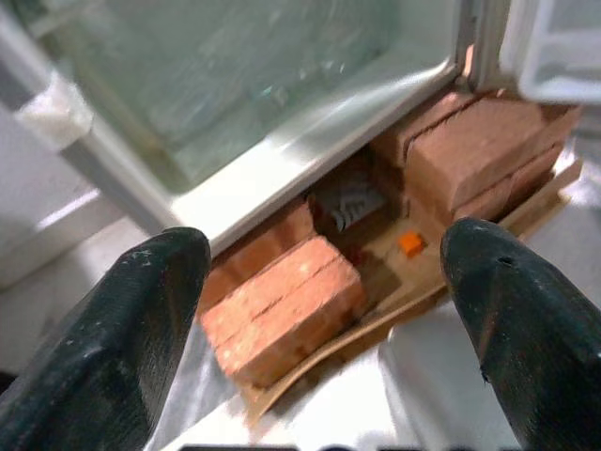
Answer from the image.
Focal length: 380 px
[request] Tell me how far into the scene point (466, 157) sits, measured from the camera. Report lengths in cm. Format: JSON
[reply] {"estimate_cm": 48.1}
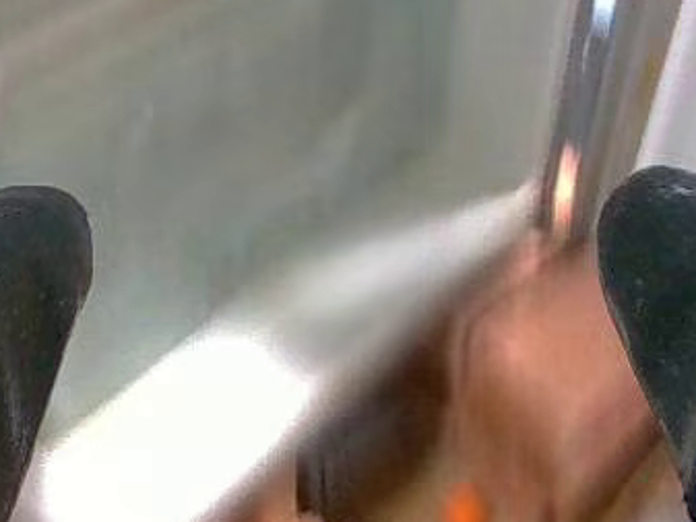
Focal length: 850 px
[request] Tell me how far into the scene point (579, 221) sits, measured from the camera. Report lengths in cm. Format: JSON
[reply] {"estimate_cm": 64.4}
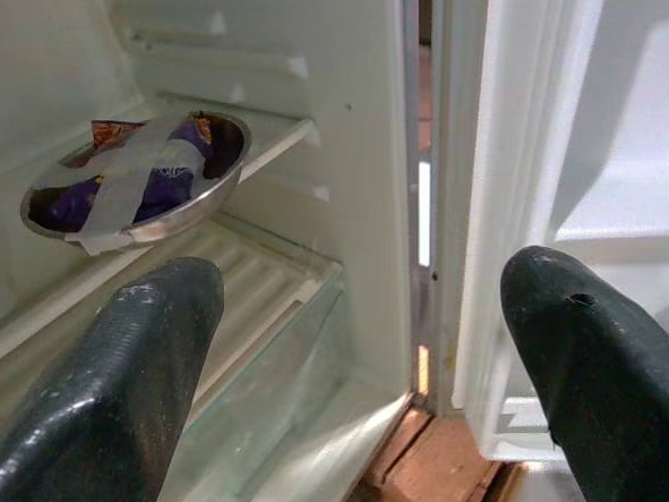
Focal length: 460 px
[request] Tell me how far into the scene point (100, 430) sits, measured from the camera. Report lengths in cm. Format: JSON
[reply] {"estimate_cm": 5.7}
